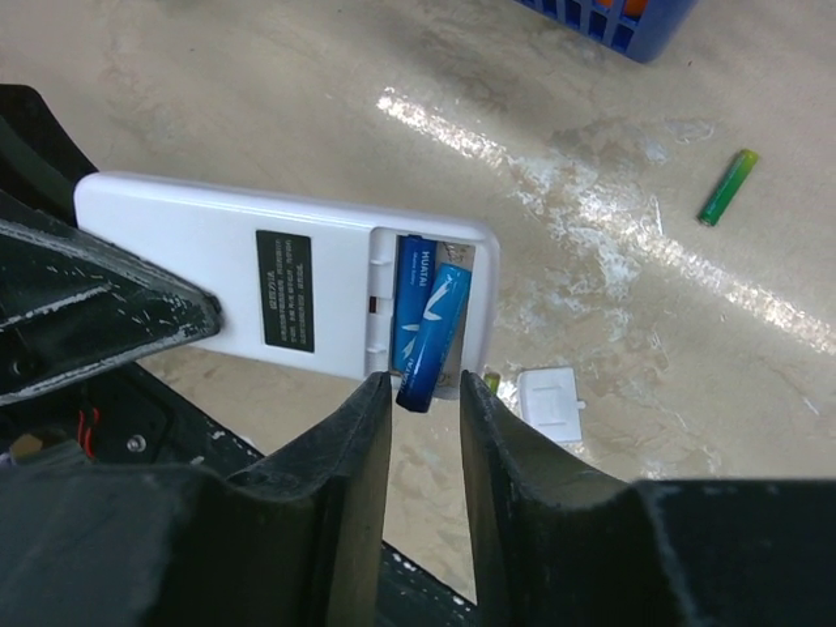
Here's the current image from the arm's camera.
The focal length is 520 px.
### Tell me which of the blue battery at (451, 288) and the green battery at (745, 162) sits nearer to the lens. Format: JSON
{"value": "blue battery"}

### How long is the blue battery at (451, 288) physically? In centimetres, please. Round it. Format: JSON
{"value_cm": 4}

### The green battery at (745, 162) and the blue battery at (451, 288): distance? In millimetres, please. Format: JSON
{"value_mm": 229}

